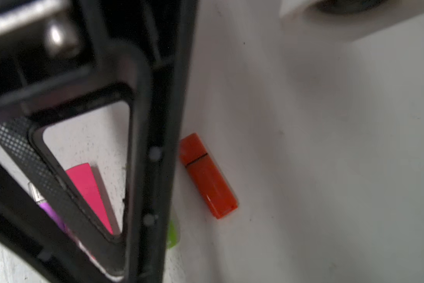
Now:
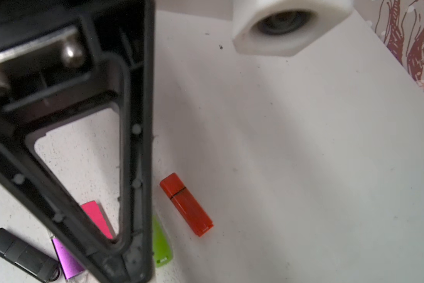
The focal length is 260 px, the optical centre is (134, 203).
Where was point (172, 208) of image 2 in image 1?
[187, 179]
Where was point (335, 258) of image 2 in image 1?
[404, 265]
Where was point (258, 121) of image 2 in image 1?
[325, 66]
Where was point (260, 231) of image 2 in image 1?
[301, 218]
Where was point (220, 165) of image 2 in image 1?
[260, 126]
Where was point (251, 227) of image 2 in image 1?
[290, 212]
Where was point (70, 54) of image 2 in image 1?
moved
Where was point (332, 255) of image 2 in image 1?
[401, 260]
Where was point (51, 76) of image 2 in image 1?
moved
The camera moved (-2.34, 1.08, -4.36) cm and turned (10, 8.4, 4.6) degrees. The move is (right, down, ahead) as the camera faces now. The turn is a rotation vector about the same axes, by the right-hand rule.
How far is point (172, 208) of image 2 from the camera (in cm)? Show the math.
In image 1: (187, 179)
Lens distortion: small
Without the rotation = (187, 179) rotated by (-10, -8.4, -4.6) degrees = (148, 222)
Disparity in x = 148 - 172 = -24 px
Pixels from centre = 148 - 134 = 14 px
Depth = (focal length * move right - pixels from centre * move ahead) / disparity = (260 * (-2.34) - 14 * (-4.36)) / (-24) = (-608.4 - (-61.04)) / (-24) = -547.36 / (-24) = 22.8 cm
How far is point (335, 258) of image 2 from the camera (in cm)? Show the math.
In image 1: (404, 265)
Lens distortion: small
Without the rotation = (404, 265) rotated by (-10, -8.4, -4.6) degrees = (350, 285)
Disparity in y = 285 - 258 = 27 px
Pixels from centre = 285 - 203 = 82 px
Depth = (focal length * move down - pixels from centre * move ahead) / disparity = (260 * 1.08 - 82 * (-4.36)) / 27 = (280.8 - (-357.52)) / 27 = 638.32 / 27 = 23.6 cm
